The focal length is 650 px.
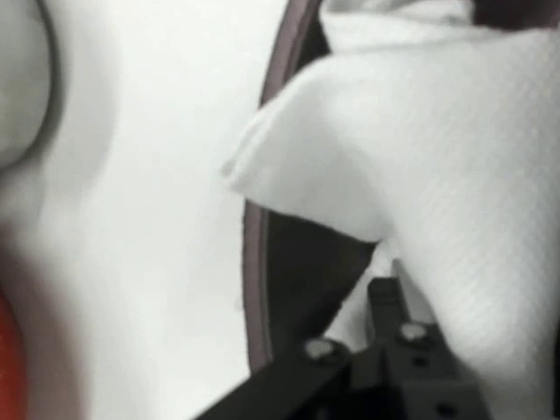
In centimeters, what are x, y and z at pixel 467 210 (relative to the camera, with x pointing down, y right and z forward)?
(0.0, 3.6, 12.4)

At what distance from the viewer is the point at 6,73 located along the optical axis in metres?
0.231

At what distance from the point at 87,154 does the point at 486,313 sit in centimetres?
18.0

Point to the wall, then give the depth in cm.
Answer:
[291,292], 17.1 cm

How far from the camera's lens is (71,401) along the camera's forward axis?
289 mm

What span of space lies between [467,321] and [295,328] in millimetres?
59

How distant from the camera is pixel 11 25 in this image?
231 millimetres

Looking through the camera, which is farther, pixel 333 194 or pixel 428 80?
pixel 333 194

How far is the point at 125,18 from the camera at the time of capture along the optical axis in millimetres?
235

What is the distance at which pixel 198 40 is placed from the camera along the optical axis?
0.223m

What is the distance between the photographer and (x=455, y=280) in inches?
4.96

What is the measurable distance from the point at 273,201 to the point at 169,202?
9.5 centimetres

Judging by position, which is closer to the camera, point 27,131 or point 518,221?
point 518,221

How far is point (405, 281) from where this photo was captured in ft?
0.491

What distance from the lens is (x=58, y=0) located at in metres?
0.247

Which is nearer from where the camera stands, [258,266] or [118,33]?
[258,266]

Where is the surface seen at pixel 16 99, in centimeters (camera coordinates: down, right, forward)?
(-3.9, -9.3, 23.8)
